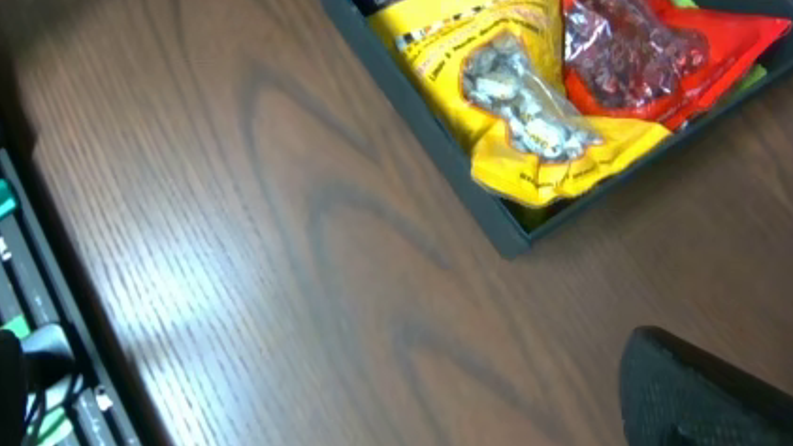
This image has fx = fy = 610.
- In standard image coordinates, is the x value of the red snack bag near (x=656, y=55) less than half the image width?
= no
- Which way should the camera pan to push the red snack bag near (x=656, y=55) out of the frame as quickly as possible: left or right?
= left
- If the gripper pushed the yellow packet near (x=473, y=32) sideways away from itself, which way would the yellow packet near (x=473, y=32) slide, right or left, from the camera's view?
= right
